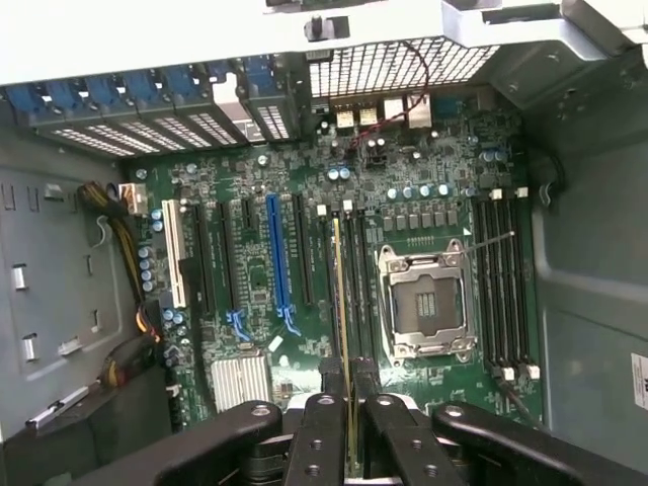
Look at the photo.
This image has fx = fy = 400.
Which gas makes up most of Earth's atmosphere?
Nitrogen
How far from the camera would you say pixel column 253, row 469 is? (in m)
0.094 m.
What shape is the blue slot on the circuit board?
Long, narrow rectangle
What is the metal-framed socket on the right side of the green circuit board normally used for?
It holds a computer's processor and connects it to the motherboard.
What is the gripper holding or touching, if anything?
A thin, upright memory-module-like board
